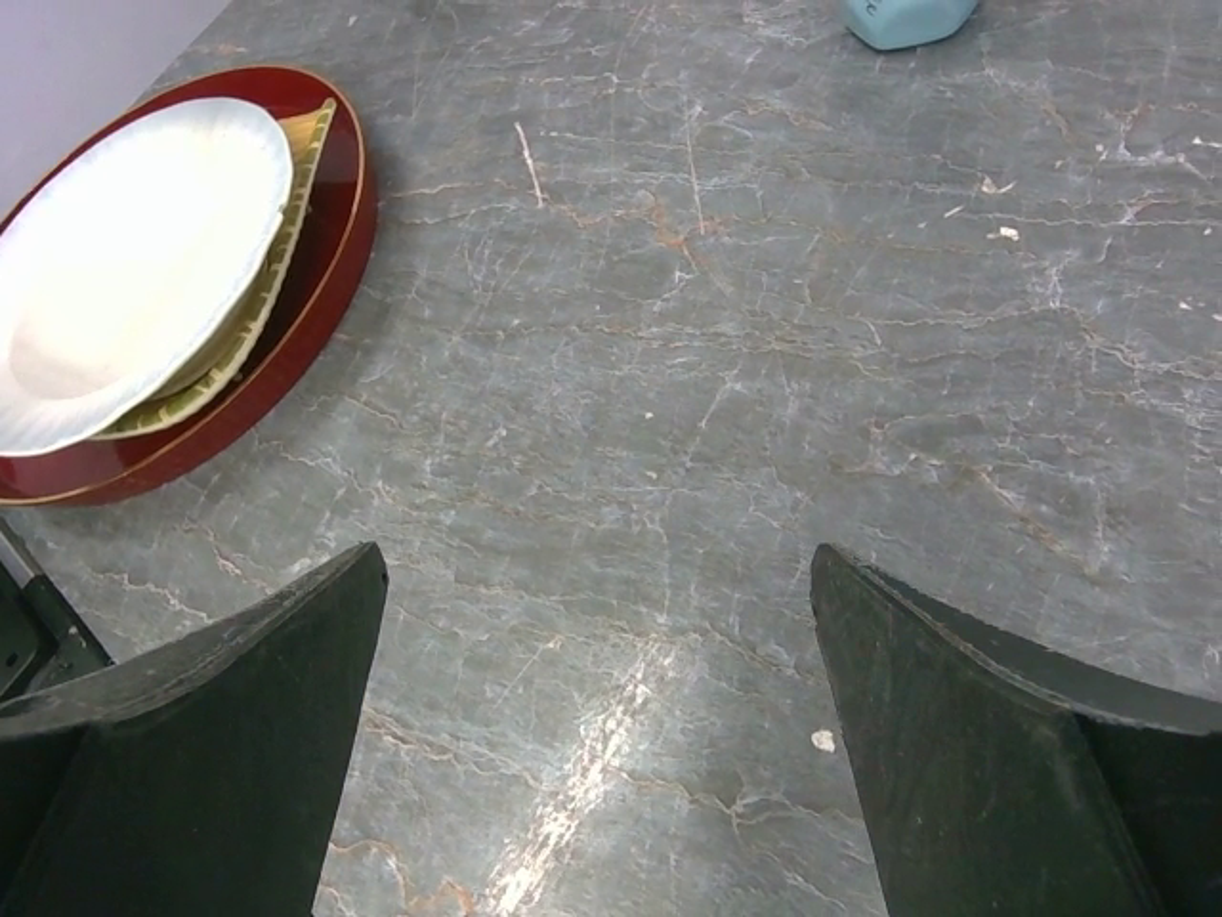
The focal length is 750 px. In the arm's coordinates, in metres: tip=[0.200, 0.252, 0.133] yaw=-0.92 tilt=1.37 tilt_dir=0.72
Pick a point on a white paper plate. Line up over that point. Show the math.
White paper plate: pixel (142, 243)
Spot straight below the gripper: (714, 683)
Gap right in the picture ≈ -0.283 m
Gap up in the picture ≈ 0.242 m
Picture right, in the arm's axes = (cos(yaw), sin(yaw)) = (cos(-0.92), sin(-0.92)) = (0.606, -0.796)
Picture up, in the arm's axes = (-sin(yaw), cos(yaw)) = (0.796, 0.606)
Move = gap right × picture right + gap up × picture up = -0.283 × (0.606, -0.796) + 0.242 × (0.796, 0.606) = (0.021, 0.372) m
New position = tip + move = (0.200, 0.252) + (0.021, 0.372) = (0.221, 0.624) m
Length of the move = √(0.021² + 0.372²) = 0.373 m
Lined up before the move (within 0.02 m)? 0.373 ≥ 0.02, so no
